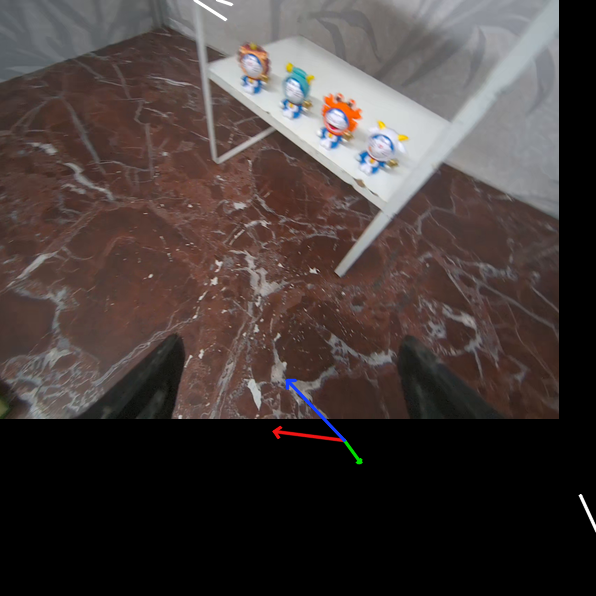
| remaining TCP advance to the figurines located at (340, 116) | 0.181 m |
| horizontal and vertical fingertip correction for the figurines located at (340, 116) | 0.054 m right; 0.061 m up |
